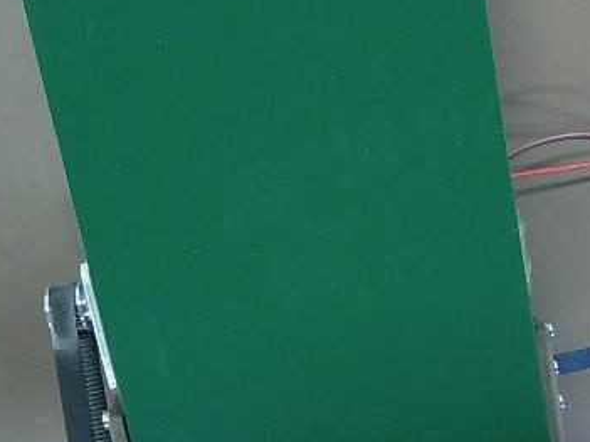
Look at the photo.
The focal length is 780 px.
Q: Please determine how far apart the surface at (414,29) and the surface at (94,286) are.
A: About 14.0 cm
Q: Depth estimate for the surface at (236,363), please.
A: About 28.1 cm
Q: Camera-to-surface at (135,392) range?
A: About 28.0 cm
